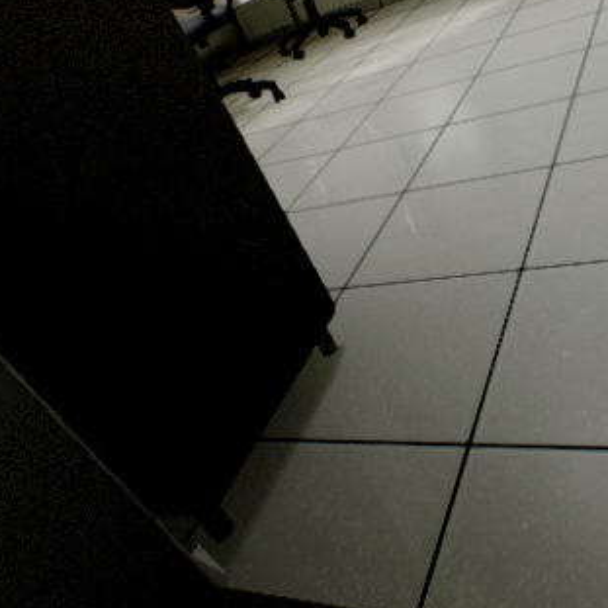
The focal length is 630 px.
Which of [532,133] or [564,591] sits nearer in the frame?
[564,591]

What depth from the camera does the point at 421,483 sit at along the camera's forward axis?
1.07 meters

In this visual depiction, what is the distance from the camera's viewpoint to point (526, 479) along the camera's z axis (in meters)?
0.97

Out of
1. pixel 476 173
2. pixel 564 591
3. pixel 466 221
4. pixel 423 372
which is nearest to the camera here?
pixel 564 591

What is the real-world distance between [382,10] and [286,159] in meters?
2.88

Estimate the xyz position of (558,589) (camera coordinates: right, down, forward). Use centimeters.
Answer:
(34, 38, 82)

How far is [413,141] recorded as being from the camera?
2.34m

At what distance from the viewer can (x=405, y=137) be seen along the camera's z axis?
2.41 meters

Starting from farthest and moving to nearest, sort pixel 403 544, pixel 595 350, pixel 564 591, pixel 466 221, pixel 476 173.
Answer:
pixel 476 173 → pixel 466 221 → pixel 595 350 → pixel 403 544 → pixel 564 591

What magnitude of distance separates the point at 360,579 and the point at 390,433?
28 cm

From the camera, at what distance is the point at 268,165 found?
113 inches

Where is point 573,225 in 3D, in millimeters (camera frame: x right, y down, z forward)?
(664, -191, 1430)

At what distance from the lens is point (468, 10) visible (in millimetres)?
3733

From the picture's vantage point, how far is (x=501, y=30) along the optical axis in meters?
3.07

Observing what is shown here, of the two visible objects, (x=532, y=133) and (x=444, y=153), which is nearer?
(x=532, y=133)

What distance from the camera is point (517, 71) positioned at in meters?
2.47

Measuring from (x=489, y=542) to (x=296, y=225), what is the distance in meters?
1.44

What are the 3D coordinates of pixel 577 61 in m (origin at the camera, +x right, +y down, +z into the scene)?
(1.09, -0.96, 2.26)

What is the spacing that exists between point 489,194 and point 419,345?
629mm

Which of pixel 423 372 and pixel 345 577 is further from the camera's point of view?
pixel 423 372

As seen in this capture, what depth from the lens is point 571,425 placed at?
1.00 meters

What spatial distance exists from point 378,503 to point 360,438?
16 centimetres

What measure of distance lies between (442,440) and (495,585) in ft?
0.95
